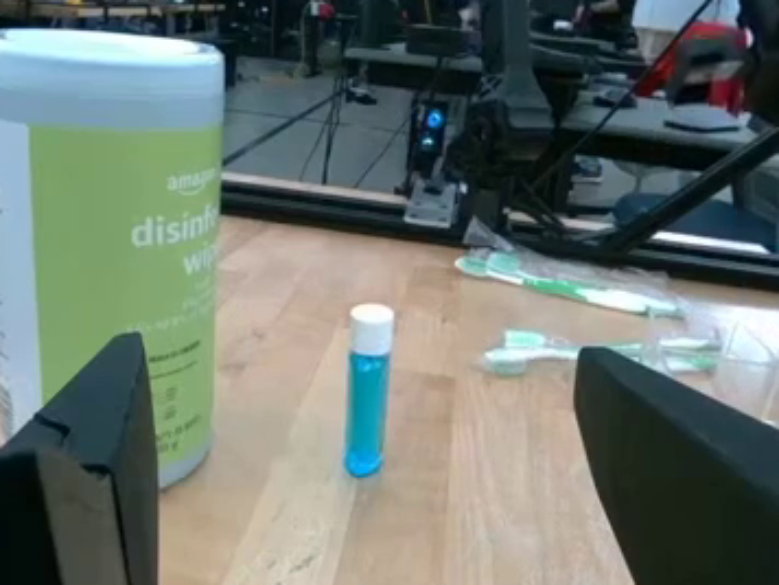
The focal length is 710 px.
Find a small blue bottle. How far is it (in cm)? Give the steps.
Location: (370, 316)
Opposite edges: (365, 476), (372, 306)
Span in the image = √((372 − 365)² + (476 − 306)²) = 170 px
Physical span ≈ 9.4 cm
Distance = focal length × physical span / span in the image = 710 × 9.4 / 170 = 39.3 cm
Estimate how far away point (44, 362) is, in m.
0.313
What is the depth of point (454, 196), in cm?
82.7
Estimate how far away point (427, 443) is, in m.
0.416
